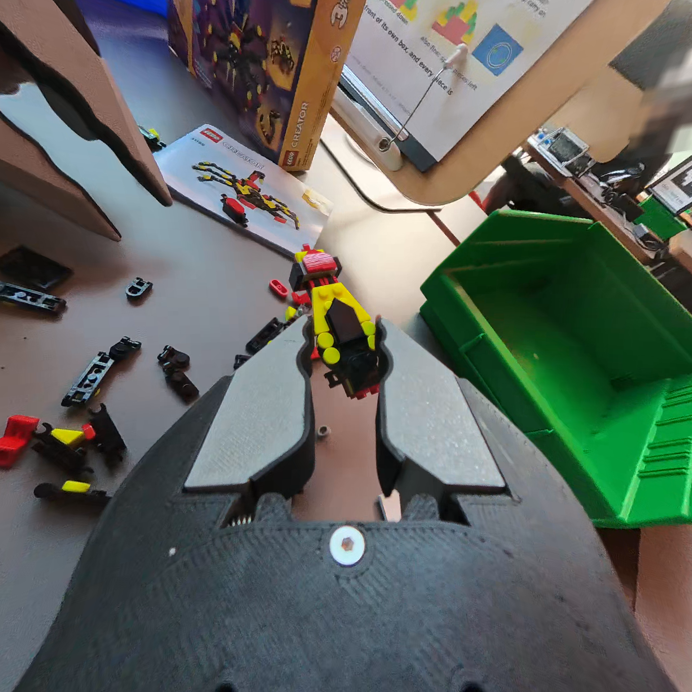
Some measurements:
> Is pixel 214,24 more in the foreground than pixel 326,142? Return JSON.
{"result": true}
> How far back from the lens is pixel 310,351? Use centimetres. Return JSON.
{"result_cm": 12.6}
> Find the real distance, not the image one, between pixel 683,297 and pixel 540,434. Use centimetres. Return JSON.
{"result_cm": 166.5}
